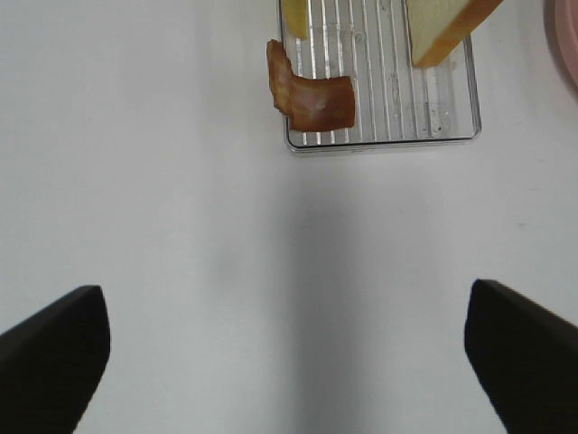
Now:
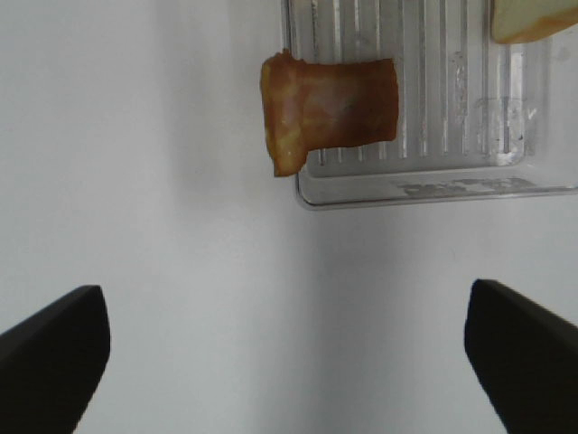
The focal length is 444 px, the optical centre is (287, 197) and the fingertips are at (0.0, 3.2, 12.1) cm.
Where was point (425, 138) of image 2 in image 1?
[374, 128]
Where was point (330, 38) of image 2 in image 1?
[309, 64]
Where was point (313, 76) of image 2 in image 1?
[299, 83]
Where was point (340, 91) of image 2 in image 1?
[315, 96]
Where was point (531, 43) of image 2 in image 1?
[438, 67]
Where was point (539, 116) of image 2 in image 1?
[450, 116]
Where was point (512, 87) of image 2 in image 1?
[430, 96]
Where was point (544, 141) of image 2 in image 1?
[454, 130]
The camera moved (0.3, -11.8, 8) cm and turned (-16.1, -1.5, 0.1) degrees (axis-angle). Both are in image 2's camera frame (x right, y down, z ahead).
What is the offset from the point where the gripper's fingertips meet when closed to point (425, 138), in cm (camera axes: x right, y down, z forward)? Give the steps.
Match in image 1: (374, 128)
Lens distortion: small
Corrected for the turn = (374, 128) rotated by (16.1, 1.5, -0.1) degrees = (394, -10)
Shift in y = -10 - 138 = -148 px
Pixels from centre = -10 - 197 = -207 px
Depth = (focal length * move down - pixels from centre * move ahead) / shift = (444 * (-11.8) - (-207) * 8) / (-148) = (-5239.2 - (-1656)) / (-148) = -3583.2 / (-148) = 24.2 cm
Right of the camera = (x - centre x) * depth / focal length = (425 - 287) * 24.2 / 444 = 7.5 cm
Down from the camera = (y - centre y) * depth / focal length = (138 - 197) * 24.2 / 444 = -3.2 cm
Offset = (right, down, depth) - fingertips = (7.5, -3.2, 24.2) - (0.0, 3.2, 12.1) = (7.5, -6.4, 12.1) cm
Between the fingers? no
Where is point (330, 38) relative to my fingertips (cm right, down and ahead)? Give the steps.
Match in image 1: (309, 64)
Lens distortion: small
Corrected for the turn = (309, 64) rotated by (16.1, 1.5, -0.1) degrees = (324, -89)
Shift in y = -89 - 38 = -127 px
Pixels from centre = -89 - 197 = -286 px
Depth = (focal length * move down - pixels from centre * move ahead) / shift = (444 * (-11.8) - (-286) * 8) / (-127) = (-5239.2 - (-2288)) / (-127) = -2951.2 / (-127) = 23.2 cm
Right of the camera = (x - centre x) * depth / focal length = (330 - 287) * 23.2 / 444 = 2.2 cm
Down from the camera = (y - centre y) * depth / focal length = (38 - 197) * 23.2 / 444 = -8.3 cm
Offset = (right, down, depth) - fingertips = (2.2, -8.3, 23.2) - (0.0, 3.2, 12.1) = (2.2, -11.5, 11.1) cm
Between the fingers? no
